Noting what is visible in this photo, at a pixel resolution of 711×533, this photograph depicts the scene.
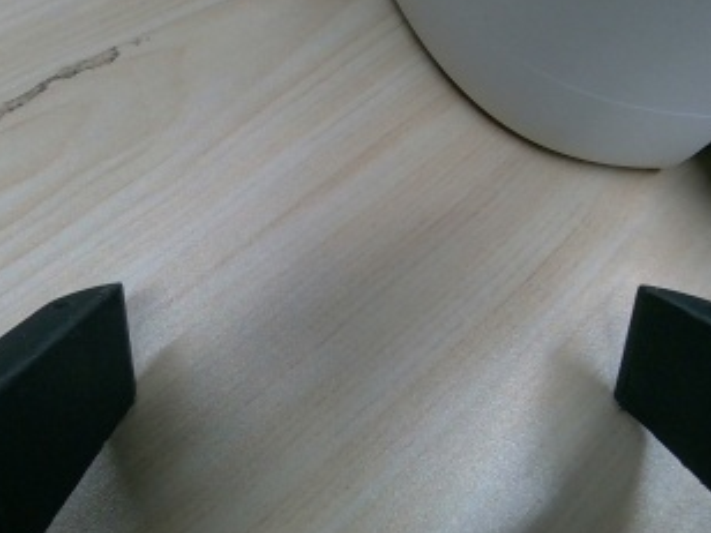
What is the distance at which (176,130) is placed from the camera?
0.13 meters

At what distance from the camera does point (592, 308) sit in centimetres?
10.9

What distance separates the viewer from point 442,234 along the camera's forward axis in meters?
0.12

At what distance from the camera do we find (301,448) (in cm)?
9.4

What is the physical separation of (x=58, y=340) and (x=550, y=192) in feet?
0.35

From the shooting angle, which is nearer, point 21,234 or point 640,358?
point 640,358

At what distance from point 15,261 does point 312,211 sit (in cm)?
6.8

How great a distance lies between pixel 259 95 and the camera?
0.13m

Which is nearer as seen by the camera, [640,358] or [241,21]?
[640,358]

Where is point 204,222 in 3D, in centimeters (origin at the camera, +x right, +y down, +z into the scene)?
(-3.5, -1.0, 11.4)

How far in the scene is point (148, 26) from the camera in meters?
0.14

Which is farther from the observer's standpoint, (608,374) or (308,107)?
(308,107)

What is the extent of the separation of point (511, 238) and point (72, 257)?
0.10 m

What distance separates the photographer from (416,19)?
0.442 ft

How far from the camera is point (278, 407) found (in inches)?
3.81

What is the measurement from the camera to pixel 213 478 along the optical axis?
0.09m

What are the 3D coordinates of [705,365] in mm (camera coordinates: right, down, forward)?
(49, 14, 72)

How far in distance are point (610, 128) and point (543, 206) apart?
0.02 m

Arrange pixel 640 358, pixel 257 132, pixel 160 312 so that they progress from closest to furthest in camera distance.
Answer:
pixel 640 358
pixel 160 312
pixel 257 132

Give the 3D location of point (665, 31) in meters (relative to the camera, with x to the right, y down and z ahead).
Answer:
(0.055, -0.042, 0.091)

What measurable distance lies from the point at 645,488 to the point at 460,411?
0.04 metres

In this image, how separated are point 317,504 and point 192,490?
2.3 centimetres

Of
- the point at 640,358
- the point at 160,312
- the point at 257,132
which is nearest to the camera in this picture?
the point at 640,358
